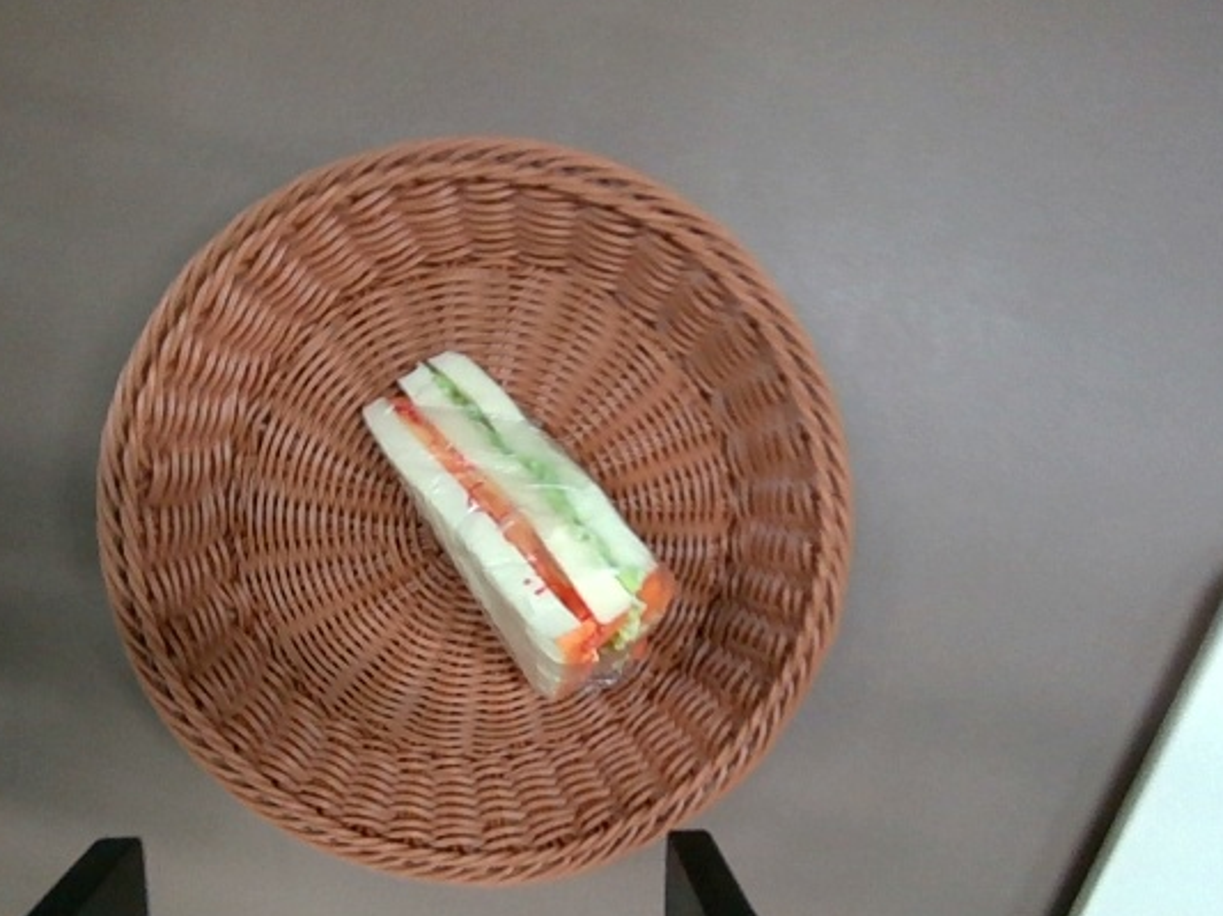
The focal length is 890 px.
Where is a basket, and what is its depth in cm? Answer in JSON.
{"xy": [244, 579], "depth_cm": 38.7}
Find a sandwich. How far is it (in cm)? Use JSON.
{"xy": [522, 522], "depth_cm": 29.6}
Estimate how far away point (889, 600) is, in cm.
41.3
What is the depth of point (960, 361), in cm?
39.2
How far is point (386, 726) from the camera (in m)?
0.402
